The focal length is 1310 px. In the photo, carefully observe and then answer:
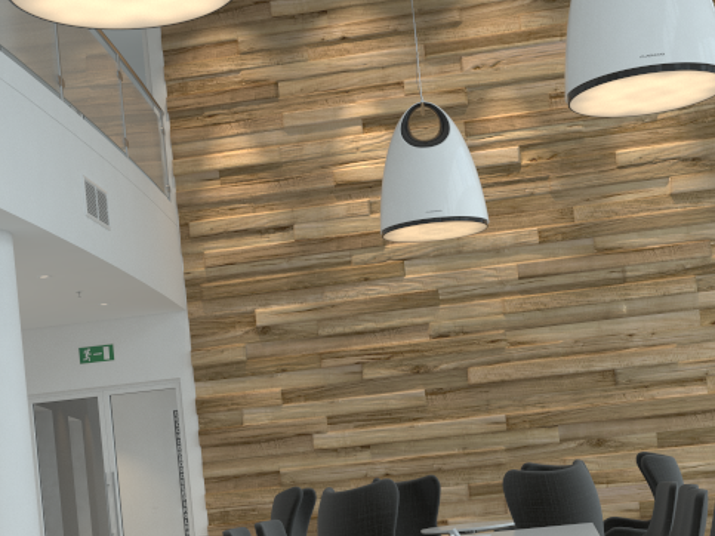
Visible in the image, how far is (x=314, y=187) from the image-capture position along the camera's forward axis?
13.9 metres

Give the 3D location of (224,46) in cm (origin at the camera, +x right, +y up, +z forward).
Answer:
(-139, 230, 1433)

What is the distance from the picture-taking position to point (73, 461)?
14.2 meters

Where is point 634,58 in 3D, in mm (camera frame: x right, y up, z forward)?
(1408, 1055, 6788)

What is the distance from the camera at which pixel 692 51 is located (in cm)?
679

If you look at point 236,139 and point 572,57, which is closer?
point 572,57

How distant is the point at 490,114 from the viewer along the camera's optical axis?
44.9 feet

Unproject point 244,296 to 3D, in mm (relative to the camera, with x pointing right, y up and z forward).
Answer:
(-1176, -312, 13916)

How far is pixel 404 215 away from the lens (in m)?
10.4

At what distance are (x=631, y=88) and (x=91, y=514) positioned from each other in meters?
8.99

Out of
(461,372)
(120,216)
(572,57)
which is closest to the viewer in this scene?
(572,57)

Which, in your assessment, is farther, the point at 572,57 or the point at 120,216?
the point at 120,216

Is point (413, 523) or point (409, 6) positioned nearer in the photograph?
point (413, 523)

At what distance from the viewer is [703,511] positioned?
605 centimetres

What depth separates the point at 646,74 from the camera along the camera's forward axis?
22.3ft

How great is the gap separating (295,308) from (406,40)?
118 inches

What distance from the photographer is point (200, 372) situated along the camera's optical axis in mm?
13890

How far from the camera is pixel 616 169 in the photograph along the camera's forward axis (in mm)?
13359

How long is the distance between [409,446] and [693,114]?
4.40 meters

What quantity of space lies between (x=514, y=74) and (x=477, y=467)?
4016mm

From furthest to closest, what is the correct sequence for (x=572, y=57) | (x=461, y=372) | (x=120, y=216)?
(x=461, y=372) → (x=120, y=216) → (x=572, y=57)

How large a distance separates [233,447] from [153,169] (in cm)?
295

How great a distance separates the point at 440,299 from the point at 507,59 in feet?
8.31
